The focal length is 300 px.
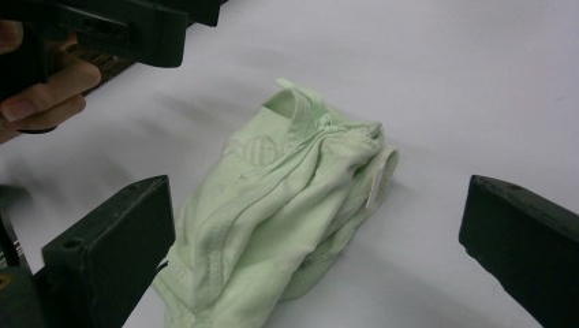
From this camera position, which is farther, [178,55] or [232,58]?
[232,58]

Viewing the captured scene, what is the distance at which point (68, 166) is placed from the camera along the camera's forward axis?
9.99 inches

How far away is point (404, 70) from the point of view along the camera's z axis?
22.5cm

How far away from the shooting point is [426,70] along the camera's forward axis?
0.218 metres

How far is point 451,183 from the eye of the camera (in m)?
0.156

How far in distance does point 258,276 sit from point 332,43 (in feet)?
0.746

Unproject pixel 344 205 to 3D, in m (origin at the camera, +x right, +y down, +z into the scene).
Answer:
(0.027, 0.020, 0.141)

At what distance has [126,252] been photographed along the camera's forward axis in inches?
2.57

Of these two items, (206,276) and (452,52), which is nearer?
(206,276)

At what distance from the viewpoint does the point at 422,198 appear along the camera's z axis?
0.506ft

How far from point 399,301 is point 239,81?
21.9 cm

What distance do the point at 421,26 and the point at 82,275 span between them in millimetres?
290

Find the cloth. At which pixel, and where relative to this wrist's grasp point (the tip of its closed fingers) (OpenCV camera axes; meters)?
[287, 211], offset (-0.009, 0.014, 0.018)

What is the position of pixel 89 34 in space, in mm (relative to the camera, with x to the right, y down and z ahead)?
(-75, -49, 111)

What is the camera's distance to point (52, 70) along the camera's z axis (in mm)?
183

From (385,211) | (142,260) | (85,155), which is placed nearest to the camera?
(142,260)

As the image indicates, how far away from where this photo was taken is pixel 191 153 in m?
0.221

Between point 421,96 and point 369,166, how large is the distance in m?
0.089
